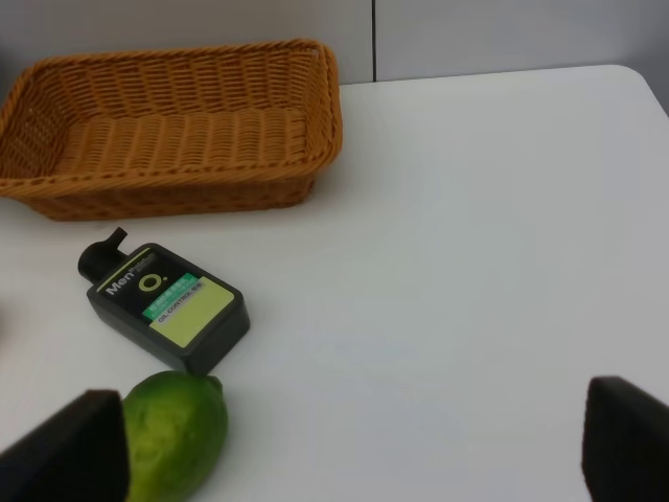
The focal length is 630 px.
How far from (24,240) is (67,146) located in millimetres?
108

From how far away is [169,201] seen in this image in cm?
50.6

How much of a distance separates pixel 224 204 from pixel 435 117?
0.707ft

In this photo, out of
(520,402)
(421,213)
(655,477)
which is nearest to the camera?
(655,477)

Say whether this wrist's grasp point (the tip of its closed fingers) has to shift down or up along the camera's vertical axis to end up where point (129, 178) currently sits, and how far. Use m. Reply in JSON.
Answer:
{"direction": "up", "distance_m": 0.088}

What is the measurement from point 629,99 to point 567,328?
271 mm

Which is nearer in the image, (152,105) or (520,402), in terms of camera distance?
(520,402)

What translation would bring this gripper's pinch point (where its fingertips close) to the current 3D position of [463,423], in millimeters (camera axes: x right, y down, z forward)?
(74, 71, 262)

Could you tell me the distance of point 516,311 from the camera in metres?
0.43

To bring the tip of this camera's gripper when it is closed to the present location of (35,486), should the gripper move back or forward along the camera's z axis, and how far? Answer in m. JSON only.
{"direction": "back", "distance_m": 0.032}

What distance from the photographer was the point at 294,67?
1.863 feet

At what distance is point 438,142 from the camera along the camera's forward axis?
22.13 inches

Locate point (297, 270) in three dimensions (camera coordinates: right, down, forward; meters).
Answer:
(-0.027, 0.012, 0.477)

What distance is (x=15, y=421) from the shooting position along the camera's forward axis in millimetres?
415

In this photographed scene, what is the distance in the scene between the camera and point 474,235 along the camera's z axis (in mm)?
484

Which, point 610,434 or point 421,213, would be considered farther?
point 421,213

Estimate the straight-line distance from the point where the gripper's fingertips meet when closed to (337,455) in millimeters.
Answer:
270

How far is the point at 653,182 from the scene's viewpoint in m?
0.51

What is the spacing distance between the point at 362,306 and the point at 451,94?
0.869ft

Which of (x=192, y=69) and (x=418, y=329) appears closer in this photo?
(x=418, y=329)

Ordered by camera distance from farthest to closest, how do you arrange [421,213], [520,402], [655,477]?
1. [421,213]
2. [520,402]
3. [655,477]

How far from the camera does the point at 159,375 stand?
1.245 ft

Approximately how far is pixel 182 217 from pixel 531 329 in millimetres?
291

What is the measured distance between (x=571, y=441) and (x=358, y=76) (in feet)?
1.29

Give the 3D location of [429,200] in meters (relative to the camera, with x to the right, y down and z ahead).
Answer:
(0.079, -0.045, 0.515)

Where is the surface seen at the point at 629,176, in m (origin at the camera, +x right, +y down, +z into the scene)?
(0.239, -0.064, 0.512)

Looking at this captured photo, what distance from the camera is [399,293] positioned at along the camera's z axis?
0.45 m
